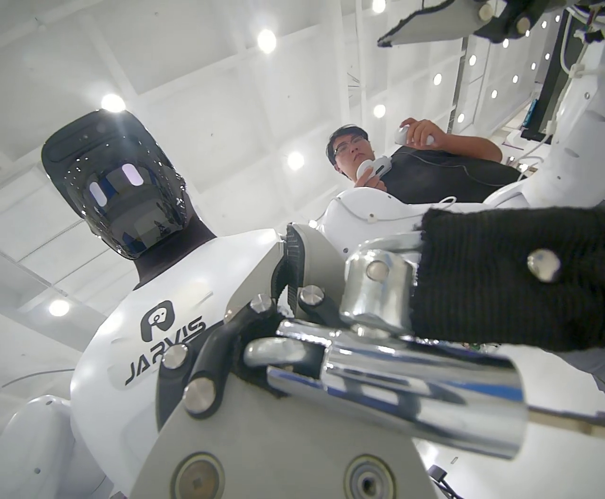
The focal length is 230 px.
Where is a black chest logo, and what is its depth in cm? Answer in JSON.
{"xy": [158, 321], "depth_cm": 18.8}
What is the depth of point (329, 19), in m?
2.922
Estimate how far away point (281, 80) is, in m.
3.159
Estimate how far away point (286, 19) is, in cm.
279.7
